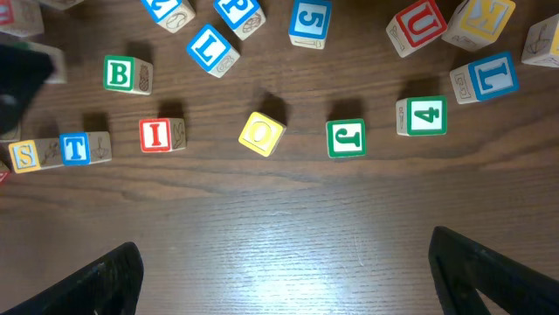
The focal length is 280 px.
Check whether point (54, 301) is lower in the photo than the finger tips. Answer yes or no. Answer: yes
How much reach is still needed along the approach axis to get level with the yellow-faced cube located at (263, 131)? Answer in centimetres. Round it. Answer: 15 centimetres
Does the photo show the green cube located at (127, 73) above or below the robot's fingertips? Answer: above
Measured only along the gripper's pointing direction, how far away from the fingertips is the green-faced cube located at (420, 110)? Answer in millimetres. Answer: 146 millimetres
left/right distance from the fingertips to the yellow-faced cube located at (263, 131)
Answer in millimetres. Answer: 12 millimetres left
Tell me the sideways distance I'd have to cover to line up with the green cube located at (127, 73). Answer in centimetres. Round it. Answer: 13 centimetres left
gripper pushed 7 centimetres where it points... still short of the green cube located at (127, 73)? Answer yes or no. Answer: yes
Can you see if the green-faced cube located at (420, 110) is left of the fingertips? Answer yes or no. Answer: no
